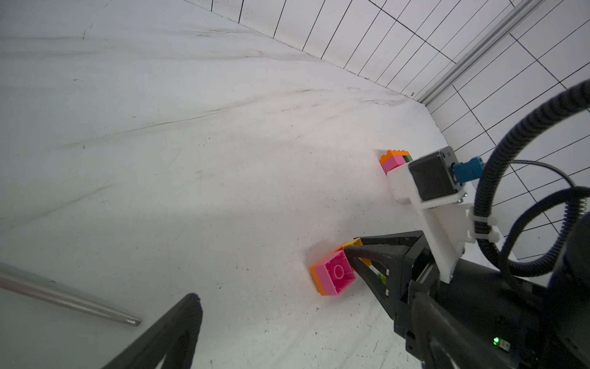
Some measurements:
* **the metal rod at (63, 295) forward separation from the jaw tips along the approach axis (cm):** 2.9
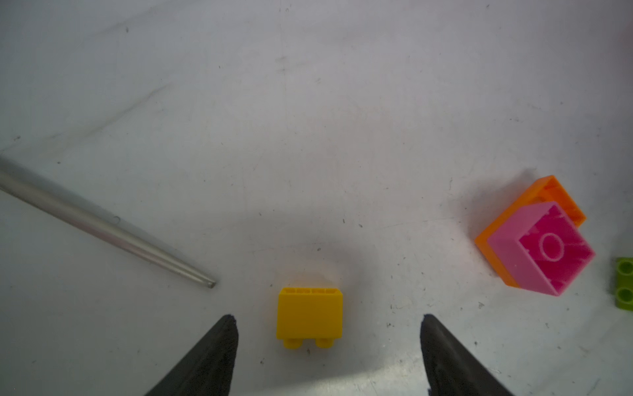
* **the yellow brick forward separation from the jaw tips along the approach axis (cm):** 0.7
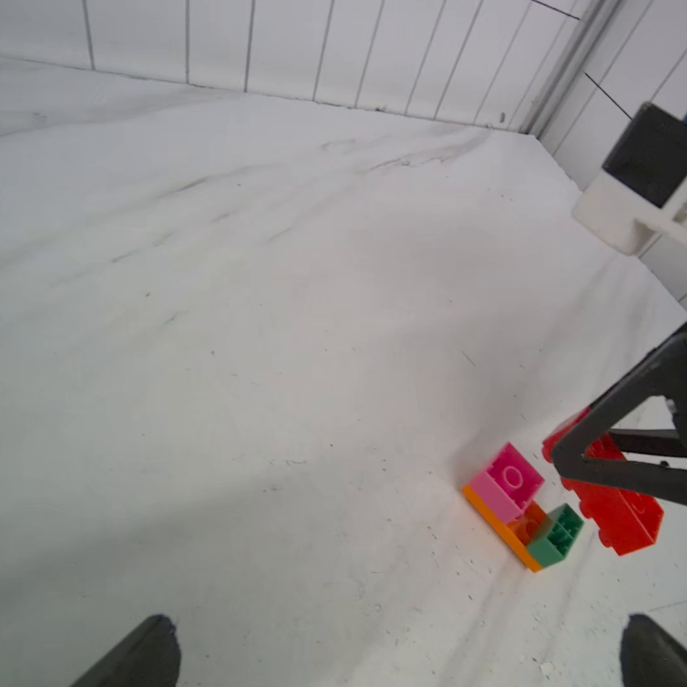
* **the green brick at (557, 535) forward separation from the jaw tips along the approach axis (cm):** 12.5
